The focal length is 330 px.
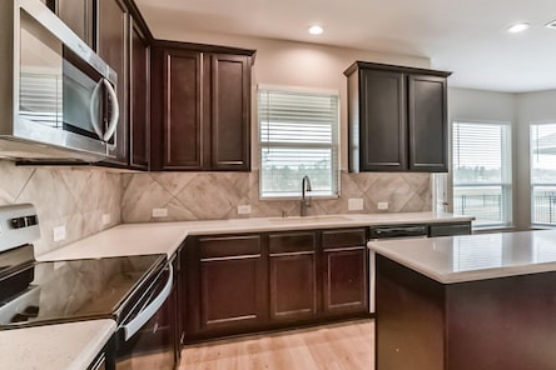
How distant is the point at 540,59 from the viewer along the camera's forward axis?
147 inches

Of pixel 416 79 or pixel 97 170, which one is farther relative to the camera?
pixel 416 79

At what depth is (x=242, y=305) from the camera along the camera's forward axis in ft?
9.17

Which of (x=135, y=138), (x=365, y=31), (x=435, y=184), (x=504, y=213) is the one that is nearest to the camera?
(x=135, y=138)

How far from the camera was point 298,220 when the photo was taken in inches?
125

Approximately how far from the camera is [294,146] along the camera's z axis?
11.5 feet

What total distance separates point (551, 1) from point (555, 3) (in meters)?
0.05

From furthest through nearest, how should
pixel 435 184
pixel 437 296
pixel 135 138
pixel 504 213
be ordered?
pixel 504 213 → pixel 435 184 → pixel 135 138 → pixel 437 296

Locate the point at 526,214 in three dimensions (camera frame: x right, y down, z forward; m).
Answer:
(4.26, 0.50, 5.14)

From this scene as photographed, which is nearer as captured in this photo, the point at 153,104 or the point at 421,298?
the point at 421,298

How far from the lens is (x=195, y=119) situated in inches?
119

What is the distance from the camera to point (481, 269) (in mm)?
1295

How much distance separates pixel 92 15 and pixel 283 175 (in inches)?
84.1

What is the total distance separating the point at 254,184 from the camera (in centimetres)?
345

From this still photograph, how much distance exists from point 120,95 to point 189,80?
0.88 meters

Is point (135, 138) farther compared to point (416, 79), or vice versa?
point (416, 79)

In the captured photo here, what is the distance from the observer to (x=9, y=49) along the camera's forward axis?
976 millimetres

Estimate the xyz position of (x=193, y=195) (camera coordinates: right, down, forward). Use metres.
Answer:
(-0.80, 0.10, 3.35)

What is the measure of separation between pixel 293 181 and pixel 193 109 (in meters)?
1.23

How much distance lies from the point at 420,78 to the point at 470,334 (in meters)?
2.90

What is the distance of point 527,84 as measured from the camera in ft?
15.5

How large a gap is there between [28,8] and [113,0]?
129 centimetres

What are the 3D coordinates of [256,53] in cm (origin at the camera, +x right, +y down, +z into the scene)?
(-20, -134, 336)
